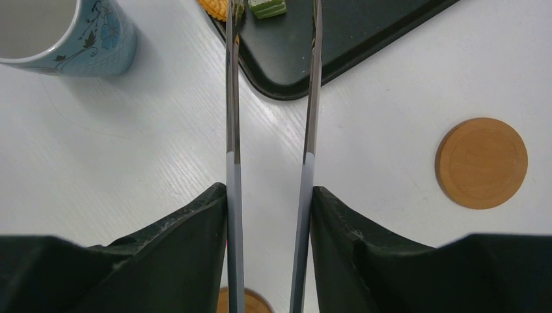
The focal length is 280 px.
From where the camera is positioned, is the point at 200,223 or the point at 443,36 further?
the point at 443,36

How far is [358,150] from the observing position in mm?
271

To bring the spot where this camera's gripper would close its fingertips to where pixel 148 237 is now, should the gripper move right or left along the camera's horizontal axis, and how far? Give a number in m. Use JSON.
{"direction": "left", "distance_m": 0.032}

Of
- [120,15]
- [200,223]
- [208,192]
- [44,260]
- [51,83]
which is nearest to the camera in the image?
[44,260]

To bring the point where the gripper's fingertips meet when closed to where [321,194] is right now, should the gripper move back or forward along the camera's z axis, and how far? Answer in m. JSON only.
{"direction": "back", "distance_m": 0.027}

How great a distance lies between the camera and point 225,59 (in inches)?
10.18

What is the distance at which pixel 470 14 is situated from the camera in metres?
0.264

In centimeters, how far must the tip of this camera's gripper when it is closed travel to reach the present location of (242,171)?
12.3

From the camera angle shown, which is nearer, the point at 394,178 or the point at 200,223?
the point at 200,223

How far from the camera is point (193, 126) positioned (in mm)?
264

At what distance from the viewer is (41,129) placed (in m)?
0.259

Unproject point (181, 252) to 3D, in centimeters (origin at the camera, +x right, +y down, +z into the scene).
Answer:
(-2.4, 2.5, 7.3)

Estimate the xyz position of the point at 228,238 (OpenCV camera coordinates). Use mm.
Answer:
(-21, 38, 129)

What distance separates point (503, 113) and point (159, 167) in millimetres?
339

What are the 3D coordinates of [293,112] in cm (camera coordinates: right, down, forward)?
(1.8, -4.0, 26.6)

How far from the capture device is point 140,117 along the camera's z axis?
262mm

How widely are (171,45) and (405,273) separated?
0.884 feet

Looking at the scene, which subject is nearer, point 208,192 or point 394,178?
point 208,192

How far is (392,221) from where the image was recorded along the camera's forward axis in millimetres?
278

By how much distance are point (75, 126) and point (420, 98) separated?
32.9cm

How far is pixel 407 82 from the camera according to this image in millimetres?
268

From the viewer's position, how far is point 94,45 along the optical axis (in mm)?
178

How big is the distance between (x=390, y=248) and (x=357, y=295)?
0.014 metres

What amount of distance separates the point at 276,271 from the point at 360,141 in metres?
0.153

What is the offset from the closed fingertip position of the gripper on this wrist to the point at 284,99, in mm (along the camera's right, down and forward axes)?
(11, -67, 95)

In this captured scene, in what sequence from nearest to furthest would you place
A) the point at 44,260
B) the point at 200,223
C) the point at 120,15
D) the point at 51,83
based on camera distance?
the point at 44,260 → the point at 200,223 → the point at 120,15 → the point at 51,83

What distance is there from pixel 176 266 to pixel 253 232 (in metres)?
0.213
